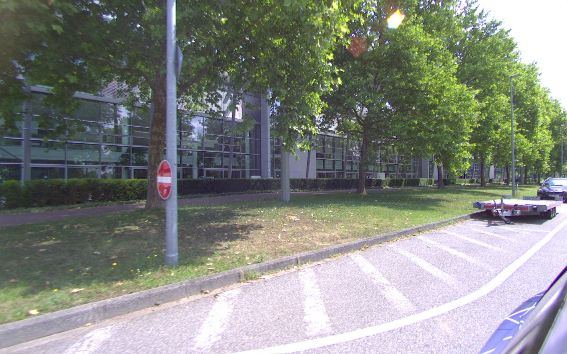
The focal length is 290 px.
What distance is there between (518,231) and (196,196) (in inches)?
659

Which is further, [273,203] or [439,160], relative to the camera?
[439,160]

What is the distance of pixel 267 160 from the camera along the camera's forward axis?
38.5m

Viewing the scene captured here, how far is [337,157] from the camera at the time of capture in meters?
60.1

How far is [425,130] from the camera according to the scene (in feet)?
47.1

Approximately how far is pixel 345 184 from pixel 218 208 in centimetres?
2029

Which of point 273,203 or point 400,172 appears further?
point 400,172

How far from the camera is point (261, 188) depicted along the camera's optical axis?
23.4m

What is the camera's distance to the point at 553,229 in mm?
8273

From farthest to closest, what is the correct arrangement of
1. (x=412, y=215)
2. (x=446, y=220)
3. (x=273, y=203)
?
(x=273, y=203)
(x=412, y=215)
(x=446, y=220)

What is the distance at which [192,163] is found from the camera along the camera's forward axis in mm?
35606

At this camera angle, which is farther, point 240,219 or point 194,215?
point 194,215

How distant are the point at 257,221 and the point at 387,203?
24.5 feet

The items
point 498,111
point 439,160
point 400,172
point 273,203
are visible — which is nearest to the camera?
point 273,203

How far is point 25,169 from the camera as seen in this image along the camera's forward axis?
63.3 feet

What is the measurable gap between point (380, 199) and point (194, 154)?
84.3ft

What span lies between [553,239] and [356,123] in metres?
15.9

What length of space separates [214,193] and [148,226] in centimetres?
1231

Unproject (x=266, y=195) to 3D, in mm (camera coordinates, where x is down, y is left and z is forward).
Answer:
(1452, 907, 20579)

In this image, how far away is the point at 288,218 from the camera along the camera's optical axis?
376 inches

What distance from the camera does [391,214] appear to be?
10.8 meters

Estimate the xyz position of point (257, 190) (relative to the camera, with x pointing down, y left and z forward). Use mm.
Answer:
(1248, 1716, 23167)

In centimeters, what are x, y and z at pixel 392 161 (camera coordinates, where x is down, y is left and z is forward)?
(-247, -2428, 6285)
